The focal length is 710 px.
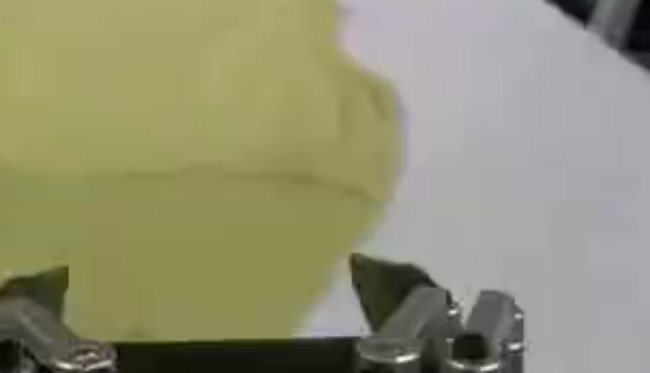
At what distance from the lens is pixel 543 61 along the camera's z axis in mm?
452

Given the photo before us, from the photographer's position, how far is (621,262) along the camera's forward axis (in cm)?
30.1

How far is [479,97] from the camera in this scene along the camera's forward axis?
39.8cm

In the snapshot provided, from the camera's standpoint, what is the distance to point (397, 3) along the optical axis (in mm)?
494

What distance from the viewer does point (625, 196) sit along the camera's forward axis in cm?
34.1

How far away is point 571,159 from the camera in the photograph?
0.358 meters

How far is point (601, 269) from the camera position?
0.972ft

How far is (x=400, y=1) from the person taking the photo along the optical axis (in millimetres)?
499

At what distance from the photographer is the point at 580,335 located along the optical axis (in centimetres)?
26.5
